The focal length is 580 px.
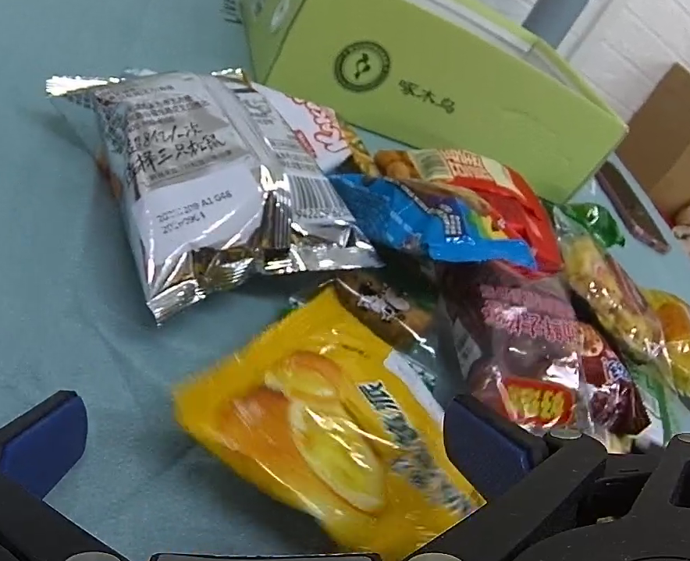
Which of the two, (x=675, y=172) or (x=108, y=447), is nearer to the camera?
(x=108, y=447)

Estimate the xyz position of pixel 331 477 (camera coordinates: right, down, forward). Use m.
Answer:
(-0.003, 0.054, 0.153)

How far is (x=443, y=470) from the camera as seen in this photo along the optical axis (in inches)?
6.63

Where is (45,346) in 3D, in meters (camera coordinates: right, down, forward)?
(-0.091, 0.021, 0.161)

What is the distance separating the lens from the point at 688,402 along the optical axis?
373 mm

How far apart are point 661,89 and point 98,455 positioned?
1.119 m

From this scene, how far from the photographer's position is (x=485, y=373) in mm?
207

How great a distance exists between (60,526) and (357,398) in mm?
117

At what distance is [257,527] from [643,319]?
0.896 feet

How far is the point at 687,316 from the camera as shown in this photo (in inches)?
13.81

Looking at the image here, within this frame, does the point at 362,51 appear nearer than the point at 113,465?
No

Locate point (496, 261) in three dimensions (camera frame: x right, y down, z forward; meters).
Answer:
(0.064, -0.008, 0.240)

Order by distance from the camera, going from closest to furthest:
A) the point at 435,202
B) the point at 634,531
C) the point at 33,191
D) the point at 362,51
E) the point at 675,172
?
1. the point at 634,531
2. the point at 33,191
3. the point at 435,202
4. the point at 362,51
5. the point at 675,172

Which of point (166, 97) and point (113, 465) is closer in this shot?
point (113, 465)

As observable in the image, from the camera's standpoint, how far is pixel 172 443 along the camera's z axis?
6.47 inches

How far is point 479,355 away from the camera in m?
0.214

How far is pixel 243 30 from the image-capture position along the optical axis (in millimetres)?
392

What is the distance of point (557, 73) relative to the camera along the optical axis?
0.480 meters

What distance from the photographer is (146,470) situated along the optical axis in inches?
6.07

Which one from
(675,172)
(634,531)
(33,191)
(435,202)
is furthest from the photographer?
(675,172)

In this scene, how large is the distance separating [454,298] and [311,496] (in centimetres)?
11.6

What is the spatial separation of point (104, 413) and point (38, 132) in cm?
13.5

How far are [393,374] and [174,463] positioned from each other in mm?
75
